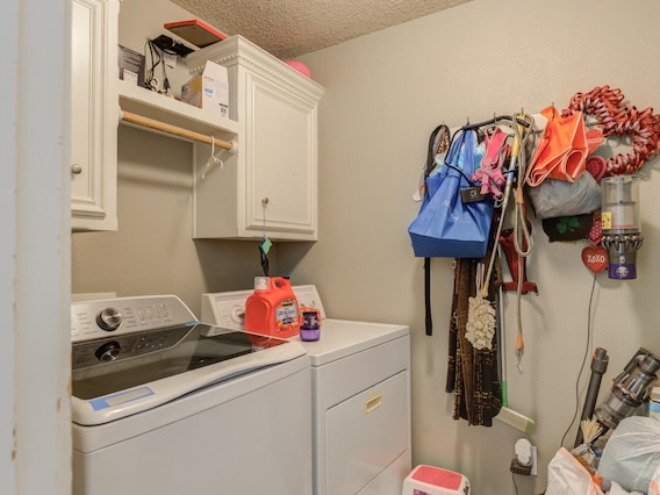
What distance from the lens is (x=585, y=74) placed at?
5.13ft

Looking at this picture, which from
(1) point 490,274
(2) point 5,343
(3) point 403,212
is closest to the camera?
(2) point 5,343

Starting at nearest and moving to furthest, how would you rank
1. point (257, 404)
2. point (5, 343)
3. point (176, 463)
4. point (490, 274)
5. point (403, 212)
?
point (5, 343)
point (176, 463)
point (257, 404)
point (490, 274)
point (403, 212)

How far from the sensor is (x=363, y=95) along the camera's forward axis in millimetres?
2124

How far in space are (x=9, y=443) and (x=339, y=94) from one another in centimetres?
211

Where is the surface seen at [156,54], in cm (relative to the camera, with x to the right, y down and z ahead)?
(-75, -84, 178)

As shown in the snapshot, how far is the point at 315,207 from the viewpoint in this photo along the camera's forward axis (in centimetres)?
223

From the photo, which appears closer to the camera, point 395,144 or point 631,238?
point 631,238

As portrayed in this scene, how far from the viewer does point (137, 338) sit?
1.33 m

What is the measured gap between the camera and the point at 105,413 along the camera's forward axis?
0.76 meters

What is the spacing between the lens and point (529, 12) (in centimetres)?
168

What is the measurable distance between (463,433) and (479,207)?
1.03 m

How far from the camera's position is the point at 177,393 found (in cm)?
87

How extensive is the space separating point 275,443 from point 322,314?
1.10 meters

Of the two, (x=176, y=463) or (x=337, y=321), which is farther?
(x=337, y=321)

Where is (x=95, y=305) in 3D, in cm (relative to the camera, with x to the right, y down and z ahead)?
(-77, 19, 135)

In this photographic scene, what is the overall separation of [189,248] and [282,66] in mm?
971

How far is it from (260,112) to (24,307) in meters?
1.60

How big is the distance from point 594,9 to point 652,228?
886 mm

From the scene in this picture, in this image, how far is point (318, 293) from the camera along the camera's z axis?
2260 millimetres

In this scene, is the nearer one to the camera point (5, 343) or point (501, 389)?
point (5, 343)

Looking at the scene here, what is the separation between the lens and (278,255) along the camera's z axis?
245cm

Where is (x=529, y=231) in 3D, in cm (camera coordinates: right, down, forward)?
(83, -6, 164)
